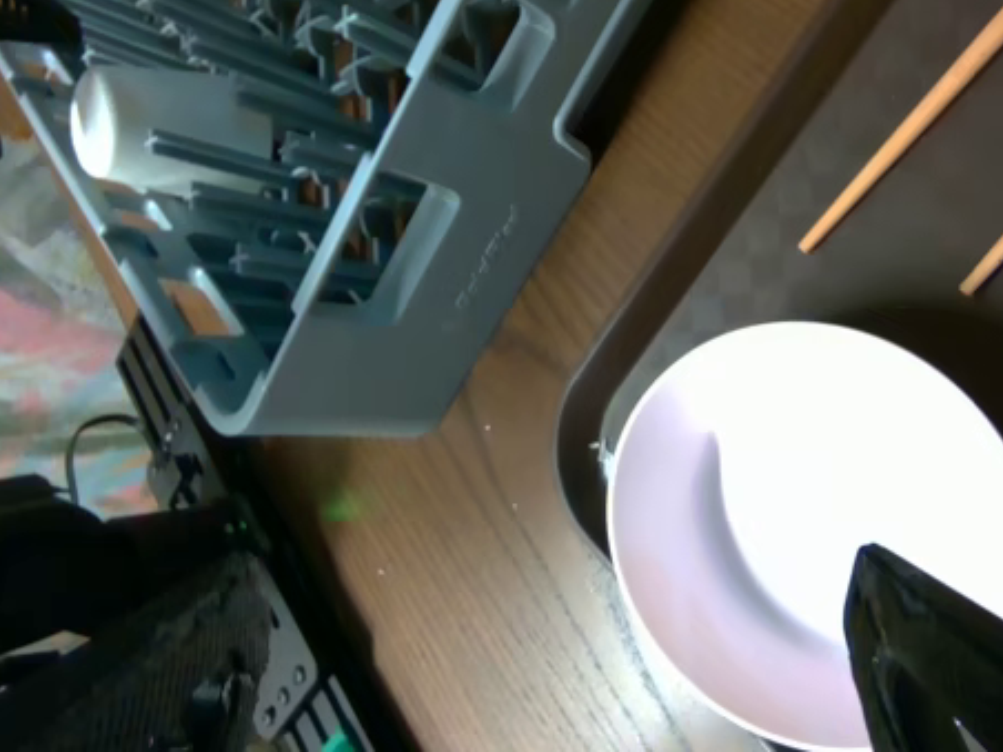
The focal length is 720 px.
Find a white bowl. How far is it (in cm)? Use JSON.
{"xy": [806, 449], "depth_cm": 24.1}
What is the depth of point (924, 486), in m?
0.22
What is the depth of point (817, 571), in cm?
23.8
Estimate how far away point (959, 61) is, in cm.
22.1
